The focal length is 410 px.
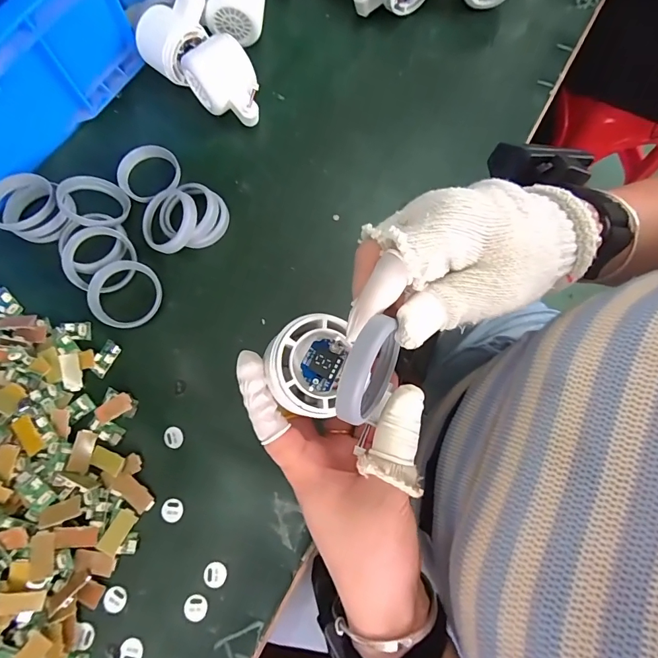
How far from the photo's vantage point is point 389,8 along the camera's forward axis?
43.5 cm

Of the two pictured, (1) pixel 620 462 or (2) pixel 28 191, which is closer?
(1) pixel 620 462

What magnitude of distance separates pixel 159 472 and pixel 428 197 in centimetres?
29.1

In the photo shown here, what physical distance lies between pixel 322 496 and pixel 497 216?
0.172 meters

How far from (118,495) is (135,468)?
2.3 centimetres

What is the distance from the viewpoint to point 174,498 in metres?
0.333

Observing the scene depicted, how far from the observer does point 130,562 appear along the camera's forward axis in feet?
1.061

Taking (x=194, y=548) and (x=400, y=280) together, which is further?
(x=194, y=548)

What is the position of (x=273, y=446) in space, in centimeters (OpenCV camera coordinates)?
(-3.2, 6.7, 23.9)

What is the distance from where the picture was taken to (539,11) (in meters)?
0.452

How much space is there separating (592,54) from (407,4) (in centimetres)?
54.8

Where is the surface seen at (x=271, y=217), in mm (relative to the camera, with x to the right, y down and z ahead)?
(-55, -109, 392)

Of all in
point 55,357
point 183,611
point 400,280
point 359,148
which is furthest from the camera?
point 359,148

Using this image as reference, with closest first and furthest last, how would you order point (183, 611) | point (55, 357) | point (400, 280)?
point (400, 280), point (183, 611), point (55, 357)

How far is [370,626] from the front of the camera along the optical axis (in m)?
0.223

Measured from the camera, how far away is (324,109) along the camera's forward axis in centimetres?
42.4

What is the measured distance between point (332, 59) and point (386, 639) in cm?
50.7

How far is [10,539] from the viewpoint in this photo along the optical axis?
31.4cm

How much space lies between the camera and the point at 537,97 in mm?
425

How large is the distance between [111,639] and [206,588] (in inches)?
2.99

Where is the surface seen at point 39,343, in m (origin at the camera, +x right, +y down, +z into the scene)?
(-0.252, 0.012, 0.360)

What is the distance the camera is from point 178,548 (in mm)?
323

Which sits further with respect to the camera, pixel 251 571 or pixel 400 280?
pixel 251 571
